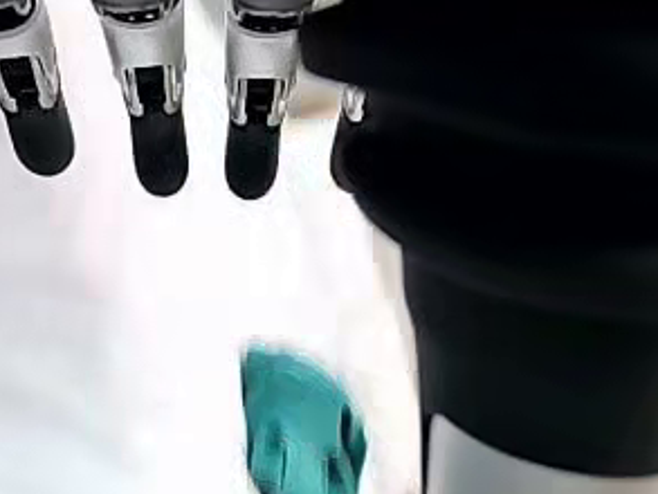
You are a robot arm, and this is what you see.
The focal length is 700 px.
So how far away from us is the spot at pixel x=400, y=124 in this picture, in cm? Round it.
Approx. 7 centimetres
What's the z-distance of the spot at pixel x=23, y=126 from the camera, in cm? Round it.
Approx. 17 centimetres
the spot at pixel x=461, y=306 vs the spot at pixel x=266, y=95, which is further away
The spot at pixel x=266, y=95
Say the depth of the spot at pixel x=611, y=445. In cm, please. Round it.
Approx. 7 centimetres
At what distance from the camera does the spot at pixel x=450, y=328 appear, in cm? Round it.
Approx. 8 centimetres
Tell me the distance from the viewpoint to the spot at pixel x=436, y=385. In cm, please. Round it.
Approx. 8 centimetres
What's the as-the-crow-flies distance from the spot at pixel x=266, y=95 to the spot at pixel x=450, y=328, in cm? Round it.
Approx. 11 centimetres
distance from the spot at pixel x=400, y=124 to the spot at pixel x=461, y=306, in cm? Round it.
Approx. 2 centimetres
